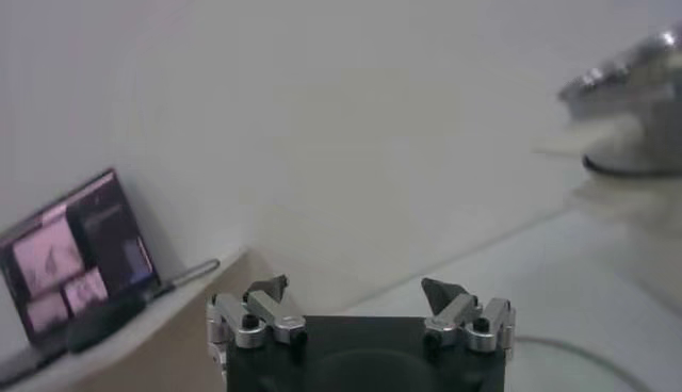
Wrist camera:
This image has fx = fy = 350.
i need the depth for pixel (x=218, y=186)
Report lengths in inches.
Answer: 26.8 in
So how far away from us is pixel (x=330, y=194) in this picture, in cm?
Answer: 65.3 cm
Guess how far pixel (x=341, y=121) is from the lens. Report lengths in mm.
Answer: 628 mm
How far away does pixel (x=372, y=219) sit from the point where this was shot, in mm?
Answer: 652 mm
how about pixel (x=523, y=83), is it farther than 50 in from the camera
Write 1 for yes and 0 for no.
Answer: 0
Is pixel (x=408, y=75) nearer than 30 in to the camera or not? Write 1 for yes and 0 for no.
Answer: 1
